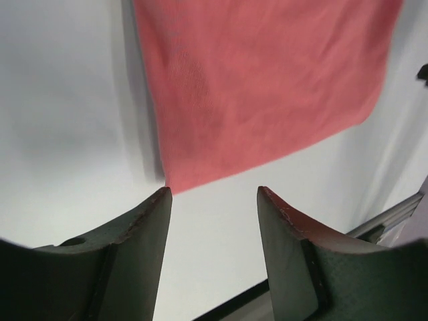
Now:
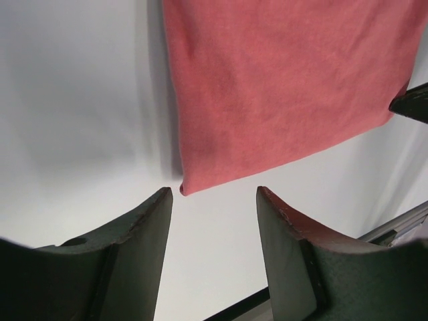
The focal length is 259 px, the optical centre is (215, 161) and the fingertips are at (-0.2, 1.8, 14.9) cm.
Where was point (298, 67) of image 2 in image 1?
[272, 71]
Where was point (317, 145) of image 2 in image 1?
[296, 144]
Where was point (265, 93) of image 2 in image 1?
[240, 97]
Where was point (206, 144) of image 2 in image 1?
[185, 147]
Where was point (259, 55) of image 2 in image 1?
[232, 62]
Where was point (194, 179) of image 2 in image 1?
[176, 180]
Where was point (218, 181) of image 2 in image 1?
[199, 182]
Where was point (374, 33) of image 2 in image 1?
[345, 38]
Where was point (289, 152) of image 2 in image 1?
[269, 152]
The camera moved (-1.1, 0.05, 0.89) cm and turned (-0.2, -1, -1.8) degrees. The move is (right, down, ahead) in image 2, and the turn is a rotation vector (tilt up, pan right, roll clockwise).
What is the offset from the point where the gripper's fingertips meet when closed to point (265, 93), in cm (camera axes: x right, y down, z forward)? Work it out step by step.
In image 1: (240, 97)
Lens distortion: small
Without the rotation = (240, 97) rotated by (0.2, 1, 1.8) degrees = (247, 97)
Parallax in x = 247 - 265 = -18 px
Pixels from centre = 247 - 215 = 32 px
Depth = (focal length * move right - pixels from centre * move ahead) / parallax = (259 * (-1.1) - 32 * 0.89) / (-18) = (-284.9 - 28.48) / (-18) = -313.38 / (-18) = 17.4 cm
Right of the camera = (x - centre x) * depth / focal length = (265 - 215) * 17.4 / 259 = 3.4 cm
Down from the camera = (y - centre y) * depth / focal length = (93 - 161) * 17.4 / 259 = -4.6 cm
From the fingertips = (right, down, depth) - fingertips = (3.4, -4.6, 17.4) - (-0.2, 1.8, 14.9) = (3.6, -6.4, 2.5) cm
Would closing now pinch that exact spot? no
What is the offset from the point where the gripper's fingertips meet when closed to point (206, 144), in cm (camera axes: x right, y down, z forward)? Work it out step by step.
In image 1: (185, 147)
Lens distortion: small
Without the rotation = (185, 147) rotated by (0.2, 1, 1.8) degrees = (190, 145)
Parallax in x = 190 - 206 = -16 px
Pixels from centre = 190 - 215 = -25 px
Depth = (focal length * move right - pixels from centre * move ahead) / parallax = (259 * (-1.1) - (-25) * 0.89) / (-16) = (-284.9 - (-22.25)) / (-16) = -262.65 / (-16) = 16.4 cm
Right of the camera = (x - centre x) * depth / focal length = (206 - 215) * 16.4 / 259 = -0.6 cm
Down from the camera = (y - centre y) * depth / focal length = (144 - 161) * 16.4 / 259 = -1.1 cm
From the fingertips = (right, down, depth) - fingertips = (-0.6, -1.1, 16.4) - (-0.2, 1.8, 14.9) = (-0.4, -2.9, 1.5) cm
Would closing now pinch that exact spot? no
